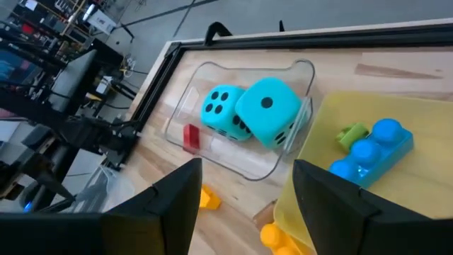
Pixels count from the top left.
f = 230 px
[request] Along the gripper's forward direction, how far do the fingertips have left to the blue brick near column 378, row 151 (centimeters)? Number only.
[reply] 13
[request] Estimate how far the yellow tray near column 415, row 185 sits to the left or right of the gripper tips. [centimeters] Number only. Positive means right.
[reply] 20
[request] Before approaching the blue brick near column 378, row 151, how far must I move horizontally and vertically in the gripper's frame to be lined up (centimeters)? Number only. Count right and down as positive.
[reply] 15, 5
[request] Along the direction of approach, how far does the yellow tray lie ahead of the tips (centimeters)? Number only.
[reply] 12
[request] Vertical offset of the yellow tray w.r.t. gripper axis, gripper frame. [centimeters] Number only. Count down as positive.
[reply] 9
